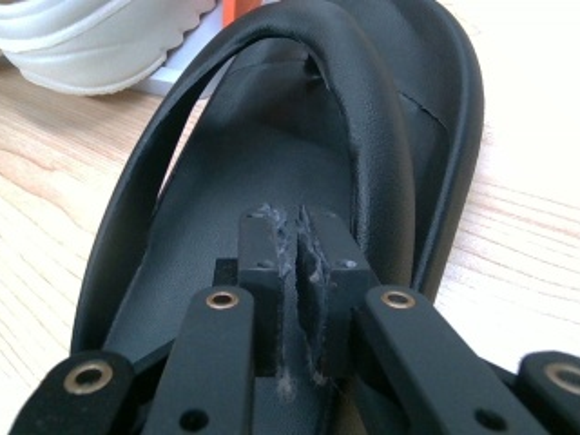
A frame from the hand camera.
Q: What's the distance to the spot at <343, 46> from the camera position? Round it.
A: Approximately 4 inches.
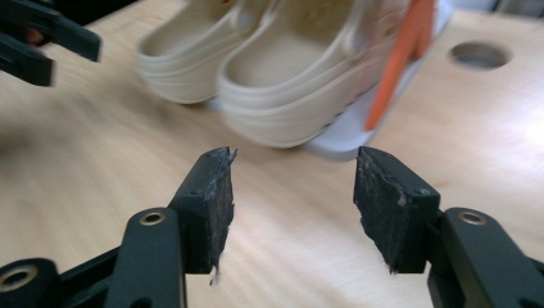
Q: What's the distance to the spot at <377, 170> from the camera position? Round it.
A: Approximately 3 inches.
